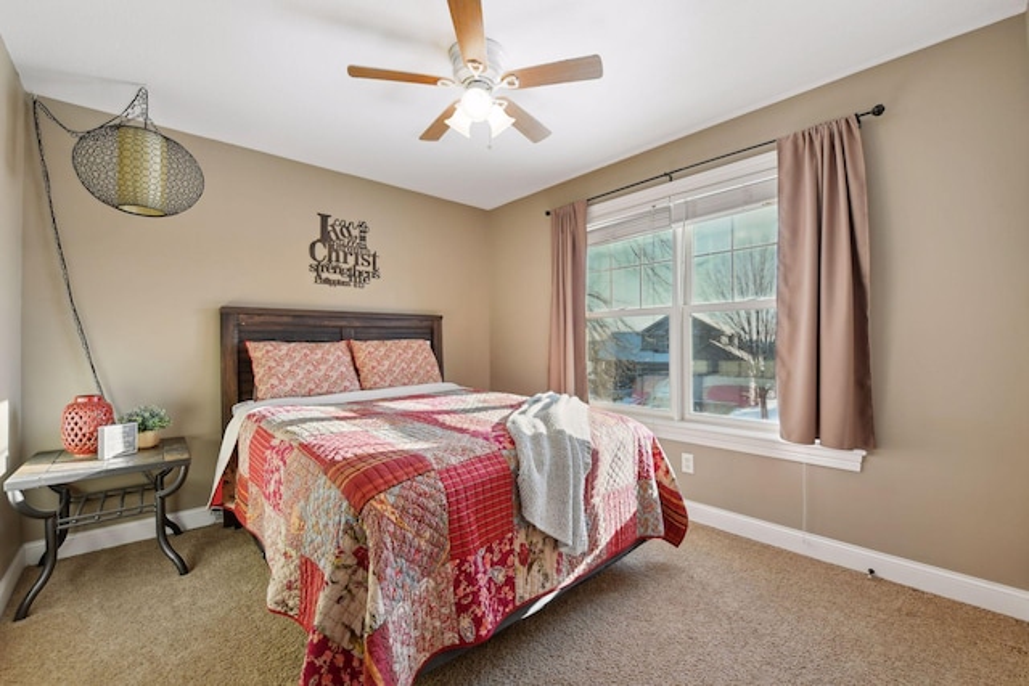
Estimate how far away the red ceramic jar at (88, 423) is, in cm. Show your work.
Endpoints: (87, 394), (87, 456)
Actual size ≈ 29.8 cm
Size in the image = 456 - 394 = 62 px
Focal length ≈ 440 px
Distance = focal length * actual size / size in the image = 440 * 29.8 / 62 = 211.5 cm
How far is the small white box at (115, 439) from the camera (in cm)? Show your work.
Endpoints: (97, 441), (138, 441)
Actual size ≈ 19.7 cm
Size in the image = 138 - 97 = 41 px
Distance = focal length * actual size / size in the image = 440 * 19.7 / 41 = 211.4 cm
